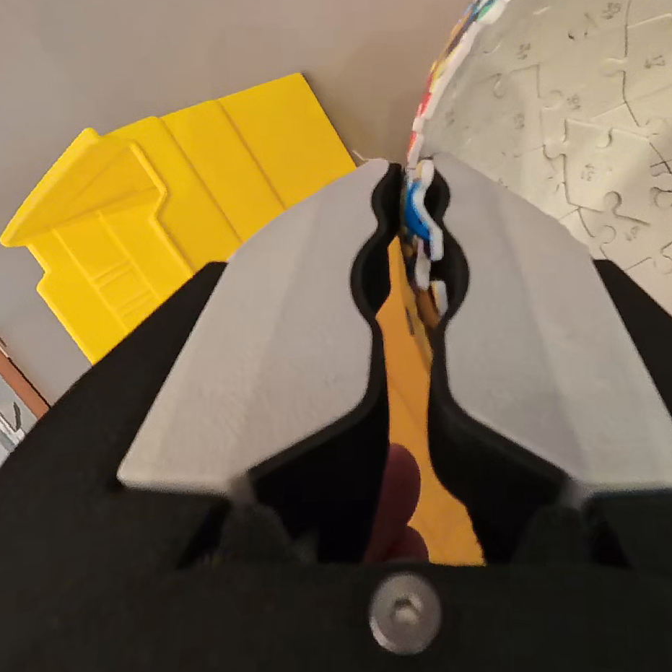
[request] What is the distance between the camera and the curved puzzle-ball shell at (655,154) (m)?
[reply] About 0.161 m.
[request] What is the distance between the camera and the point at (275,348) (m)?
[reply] About 0.082 m.
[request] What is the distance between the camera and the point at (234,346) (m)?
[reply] About 0.083 m.
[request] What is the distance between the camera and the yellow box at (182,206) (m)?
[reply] About 0.212 m.
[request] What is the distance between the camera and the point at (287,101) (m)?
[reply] About 0.247 m.
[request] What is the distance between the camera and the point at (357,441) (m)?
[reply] About 0.074 m.
